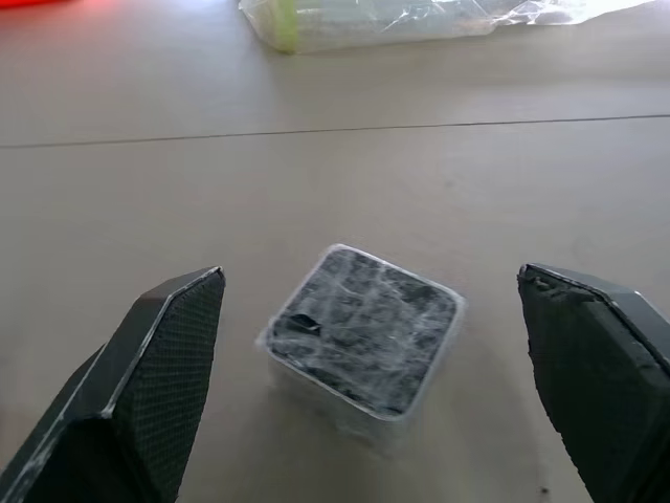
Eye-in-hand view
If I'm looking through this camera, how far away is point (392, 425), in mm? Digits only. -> 91
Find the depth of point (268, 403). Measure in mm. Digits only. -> 113
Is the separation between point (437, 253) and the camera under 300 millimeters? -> Yep.
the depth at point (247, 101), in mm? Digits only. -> 230
